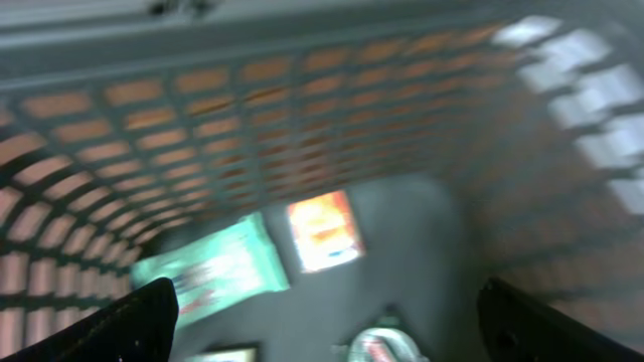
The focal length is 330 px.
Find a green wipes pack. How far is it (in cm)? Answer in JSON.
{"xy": [224, 267], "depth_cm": 31.3}
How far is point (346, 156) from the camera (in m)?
0.312
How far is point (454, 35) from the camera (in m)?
0.212
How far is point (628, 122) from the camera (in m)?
0.203
